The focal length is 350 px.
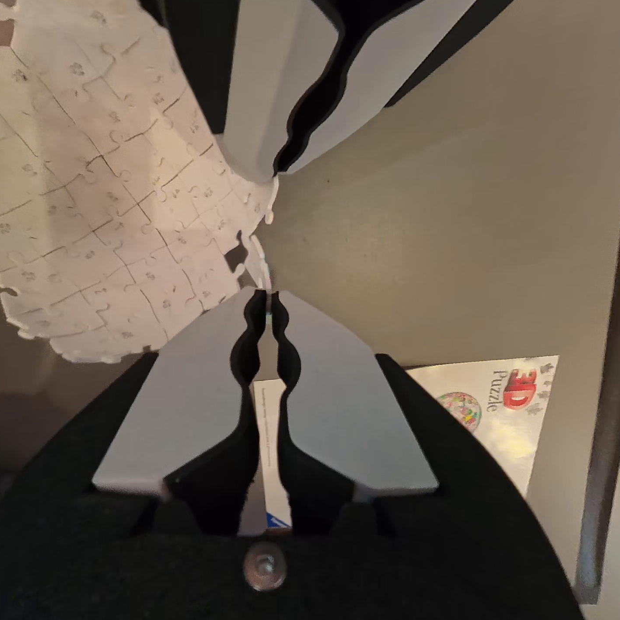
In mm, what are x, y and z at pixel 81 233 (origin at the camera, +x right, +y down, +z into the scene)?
(-118, -40, 169)

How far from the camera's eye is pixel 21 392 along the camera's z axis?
0.698ft

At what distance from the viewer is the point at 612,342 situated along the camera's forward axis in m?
0.266

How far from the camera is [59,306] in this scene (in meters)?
0.147

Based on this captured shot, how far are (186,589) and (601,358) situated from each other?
0.312 m

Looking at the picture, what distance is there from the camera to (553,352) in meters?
0.262

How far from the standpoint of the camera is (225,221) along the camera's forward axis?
18.0 centimetres

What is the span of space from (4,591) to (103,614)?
0.67 inches

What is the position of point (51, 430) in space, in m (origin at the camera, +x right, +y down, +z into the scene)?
(-0.183, 0.085, 0.224)

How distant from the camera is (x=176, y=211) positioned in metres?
0.188

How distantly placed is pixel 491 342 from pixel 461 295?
0.042m

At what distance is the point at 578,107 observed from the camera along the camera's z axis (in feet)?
0.699

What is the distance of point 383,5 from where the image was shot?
86 mm

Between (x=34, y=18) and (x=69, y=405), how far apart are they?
0.686ft

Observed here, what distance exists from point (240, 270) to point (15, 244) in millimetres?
102

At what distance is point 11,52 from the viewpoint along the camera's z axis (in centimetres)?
12.5

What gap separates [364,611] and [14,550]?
0.052 meters

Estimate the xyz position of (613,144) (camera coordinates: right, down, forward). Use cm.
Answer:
(16.7, -9.2, 22.3)
